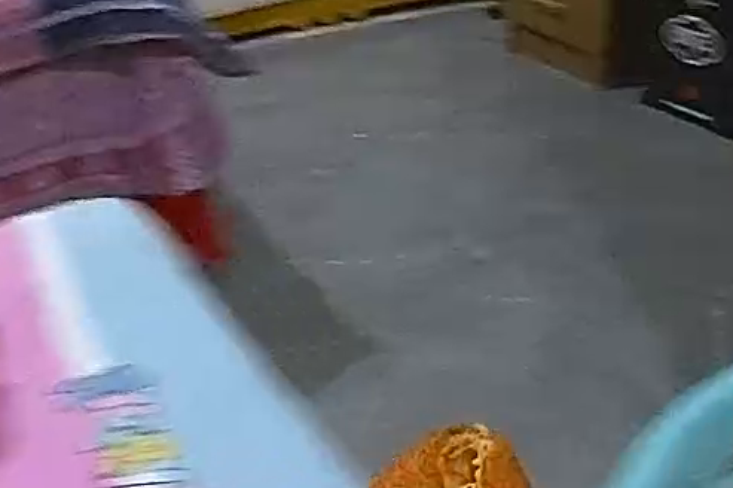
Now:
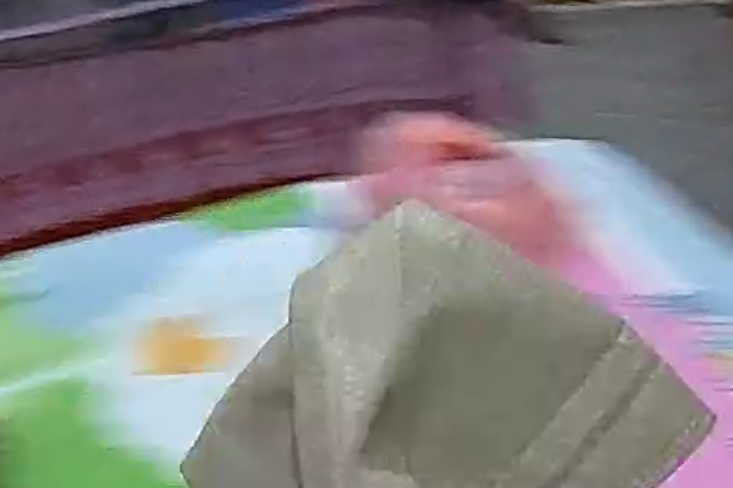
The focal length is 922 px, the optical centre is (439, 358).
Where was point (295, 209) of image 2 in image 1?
out of view
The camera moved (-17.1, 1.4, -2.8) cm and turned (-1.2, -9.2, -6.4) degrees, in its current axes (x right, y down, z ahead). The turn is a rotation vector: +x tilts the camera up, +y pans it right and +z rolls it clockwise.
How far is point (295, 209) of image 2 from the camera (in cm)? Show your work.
Same point in image 1: out of view, so can't triangulate
Depth ≈ 43.6 cm
